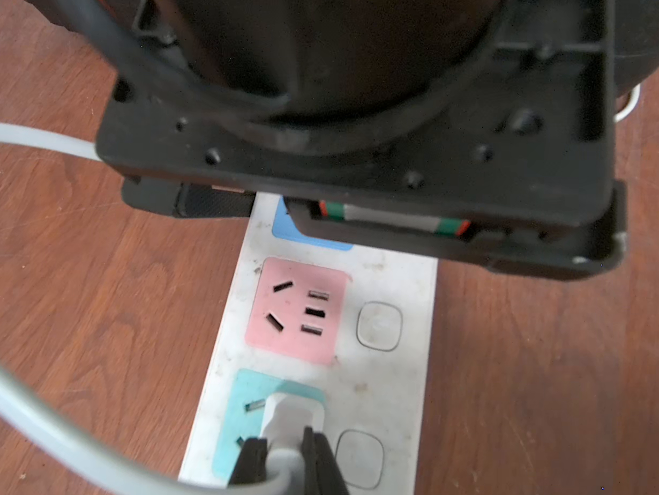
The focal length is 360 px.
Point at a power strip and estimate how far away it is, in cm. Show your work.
Position in the image: (370, 389)
Edges: (213, 353), (422, 411)
Size in the image = √((422 - 213)² + (411 - 353)²) = 217 px
Physical size ≈ 7.7 cm
Depth = focal length × physical size / size in the image = 360 × 7.7 / 217 = 12.8 cm
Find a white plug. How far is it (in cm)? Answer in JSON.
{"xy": [284, 442], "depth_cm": 8.7}
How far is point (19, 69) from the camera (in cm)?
26.4
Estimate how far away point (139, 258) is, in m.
0.193
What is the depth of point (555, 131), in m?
0.063
